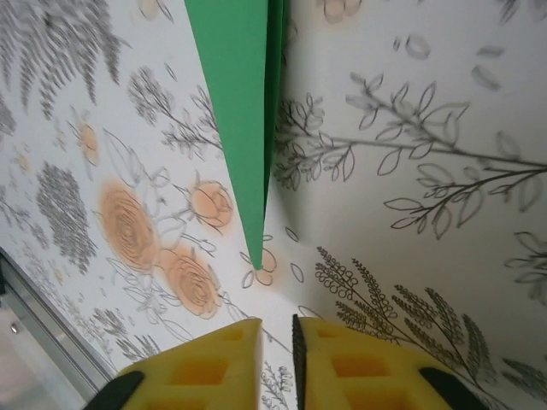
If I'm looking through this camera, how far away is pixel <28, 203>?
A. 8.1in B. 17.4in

A

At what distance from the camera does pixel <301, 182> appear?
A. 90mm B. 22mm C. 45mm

A

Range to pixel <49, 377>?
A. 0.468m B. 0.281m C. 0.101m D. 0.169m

B

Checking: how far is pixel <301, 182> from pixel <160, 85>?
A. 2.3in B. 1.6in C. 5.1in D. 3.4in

A

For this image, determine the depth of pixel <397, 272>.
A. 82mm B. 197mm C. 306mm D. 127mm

A

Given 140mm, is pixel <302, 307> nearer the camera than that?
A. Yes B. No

A

